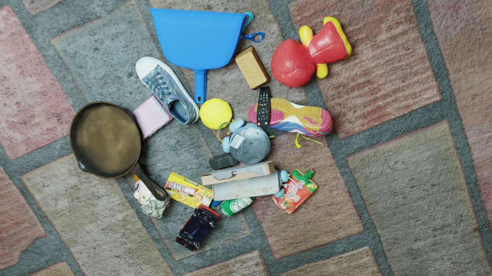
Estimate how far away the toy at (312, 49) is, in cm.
92.9
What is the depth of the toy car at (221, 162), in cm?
106.9
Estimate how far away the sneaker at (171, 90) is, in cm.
99.5
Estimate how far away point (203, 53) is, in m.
0.924
